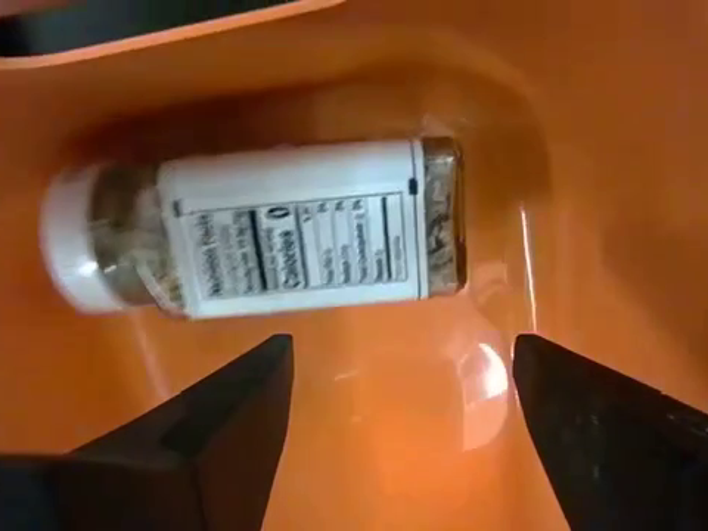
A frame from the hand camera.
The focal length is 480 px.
What's the camera depth reading for the white-capped jar (inches)?
Answer: Approximately 4.6 inches
The white-capped jar — how wide is it in reality (inches)?
Answer: Approximately 1.6 inches
Can u tell how long the white-capped jar is
Use inches.
Answer: Approximately 4.1 inches
